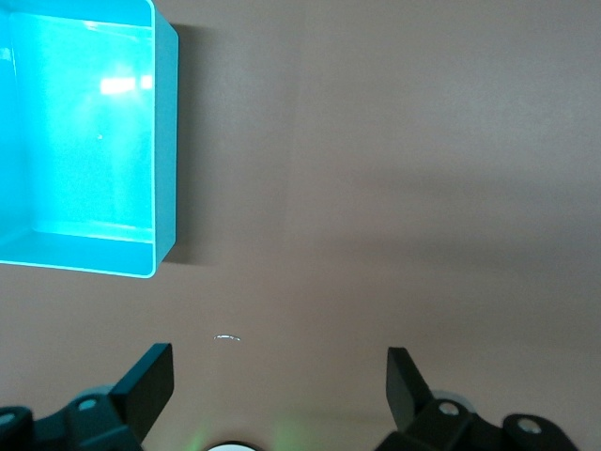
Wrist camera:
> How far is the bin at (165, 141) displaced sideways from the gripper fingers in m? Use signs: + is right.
-0.167
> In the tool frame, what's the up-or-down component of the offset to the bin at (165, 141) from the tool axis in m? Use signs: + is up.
0.148
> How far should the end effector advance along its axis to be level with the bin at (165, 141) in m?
0.315
